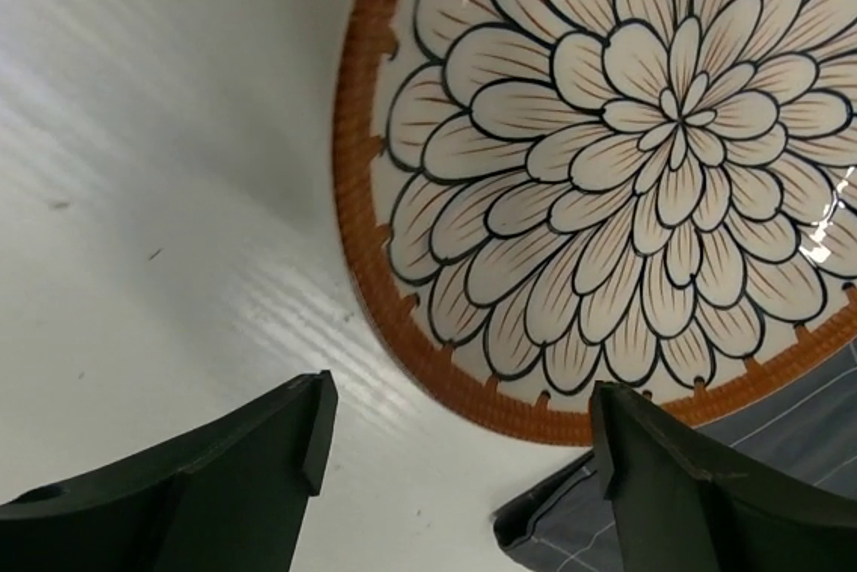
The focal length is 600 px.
Operator: How far left or right should I steer the arm to line up with the plate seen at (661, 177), in mm?
Robot: 60 mm to the right
Operator: How far must the jaws travel forward to reach the level of the plate, in mm?
Robot: About 68 mm
